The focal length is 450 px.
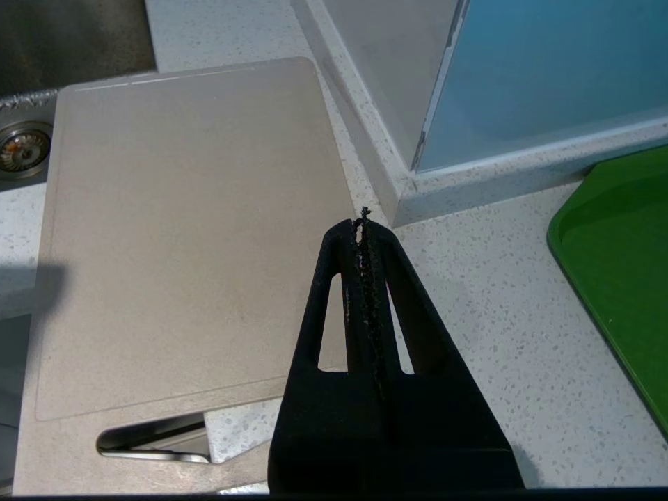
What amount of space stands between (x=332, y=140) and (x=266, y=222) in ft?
0.339

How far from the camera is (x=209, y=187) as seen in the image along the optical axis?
1.230 ft

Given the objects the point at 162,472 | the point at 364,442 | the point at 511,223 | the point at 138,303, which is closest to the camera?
the point at 364,442

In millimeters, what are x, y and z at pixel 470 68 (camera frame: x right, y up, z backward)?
(77, 104, -258)

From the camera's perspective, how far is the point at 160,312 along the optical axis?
0.321 meters

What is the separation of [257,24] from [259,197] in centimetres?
23.3

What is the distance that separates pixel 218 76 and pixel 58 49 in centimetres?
40.6

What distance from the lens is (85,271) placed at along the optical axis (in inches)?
13.14

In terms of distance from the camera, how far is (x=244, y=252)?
0.347 metres

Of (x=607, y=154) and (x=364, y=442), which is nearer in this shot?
(x=364, y=442)

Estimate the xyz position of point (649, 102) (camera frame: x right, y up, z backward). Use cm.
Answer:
(24.2, 11.4, -35.1)

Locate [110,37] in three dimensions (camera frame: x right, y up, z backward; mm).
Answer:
(-346, 330, -676)

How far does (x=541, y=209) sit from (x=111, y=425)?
0.369 metres

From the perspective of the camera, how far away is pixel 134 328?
12.39 inches

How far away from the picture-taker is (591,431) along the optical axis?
0.990 ft

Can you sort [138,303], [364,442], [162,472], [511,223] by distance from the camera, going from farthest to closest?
1. [511,223]
2. [138,303]
3. [162,472]
4. [364,442]

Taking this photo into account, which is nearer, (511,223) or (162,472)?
(162,472)

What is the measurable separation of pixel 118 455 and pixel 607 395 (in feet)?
1.075

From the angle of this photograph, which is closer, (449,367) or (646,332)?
(449,367)

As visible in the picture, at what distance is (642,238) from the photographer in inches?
14.98

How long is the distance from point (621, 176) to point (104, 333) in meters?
0.420

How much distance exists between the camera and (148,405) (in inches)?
11.46

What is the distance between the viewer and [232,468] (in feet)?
0.905
